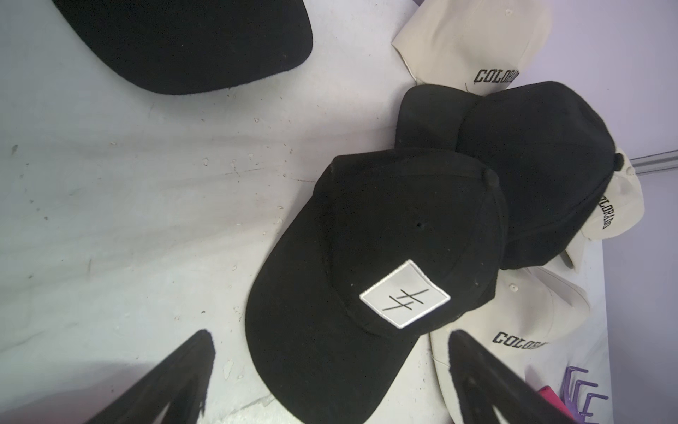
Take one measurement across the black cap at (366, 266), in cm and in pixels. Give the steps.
Real span: about 14.2 cm
Opposite edges: (306, 204), (429, 331)
Apparent span = sqrt((429 - 306)^2 + (331 - 204)^2) = 177 px
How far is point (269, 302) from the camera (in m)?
0.18
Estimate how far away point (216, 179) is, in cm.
18.3
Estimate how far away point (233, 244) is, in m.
0.18
